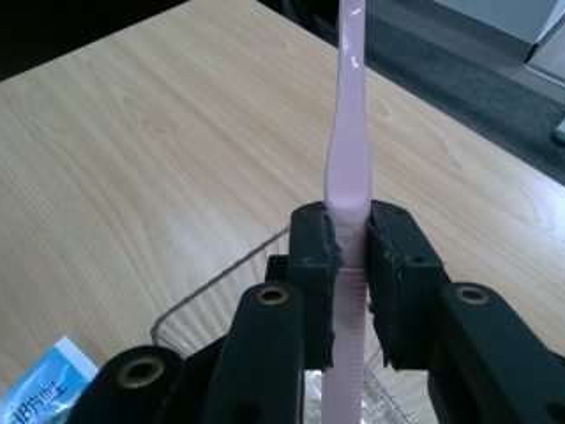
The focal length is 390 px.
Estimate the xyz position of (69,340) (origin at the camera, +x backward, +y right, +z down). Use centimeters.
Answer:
(-25.4, -13.4, 8.1)

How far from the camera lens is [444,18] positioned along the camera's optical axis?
4.883 feet

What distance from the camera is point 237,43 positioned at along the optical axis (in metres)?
0.42

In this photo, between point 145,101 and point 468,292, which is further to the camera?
point 145,101

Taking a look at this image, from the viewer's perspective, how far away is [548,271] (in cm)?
26.0

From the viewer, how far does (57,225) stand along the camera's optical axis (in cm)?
30.2

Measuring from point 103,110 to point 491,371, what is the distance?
1.285 ft

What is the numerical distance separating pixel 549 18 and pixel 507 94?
1.098 feet

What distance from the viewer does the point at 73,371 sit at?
23.2 centimetres

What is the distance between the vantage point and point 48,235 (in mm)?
297

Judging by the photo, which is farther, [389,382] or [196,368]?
[389,382]

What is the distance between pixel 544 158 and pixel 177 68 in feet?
3.69

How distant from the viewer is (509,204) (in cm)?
29.2

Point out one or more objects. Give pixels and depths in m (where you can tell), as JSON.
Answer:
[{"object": "toothbrush", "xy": [346, 151], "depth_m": 0.094}, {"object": "clear square plastic cup", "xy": [205, 306]}]

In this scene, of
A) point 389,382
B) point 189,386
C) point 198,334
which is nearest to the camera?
point 189,386

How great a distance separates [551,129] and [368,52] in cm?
67.9

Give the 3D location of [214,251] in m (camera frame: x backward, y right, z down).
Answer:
(-0.282, -0.048, 0.029)

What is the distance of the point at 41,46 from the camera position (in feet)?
1.87
